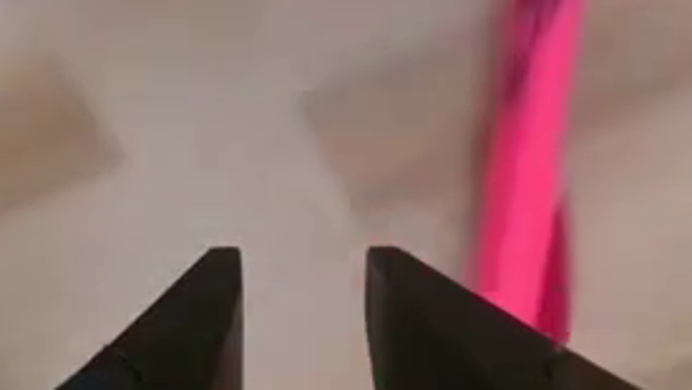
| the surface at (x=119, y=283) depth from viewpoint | 0.153 m |
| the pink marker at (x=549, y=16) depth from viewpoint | 0.125 m |
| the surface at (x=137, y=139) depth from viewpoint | 0.133 m |
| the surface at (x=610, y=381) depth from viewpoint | 0.073 m |
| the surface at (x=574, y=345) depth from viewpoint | 0.177 m |
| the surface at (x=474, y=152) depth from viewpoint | 0.143 m |
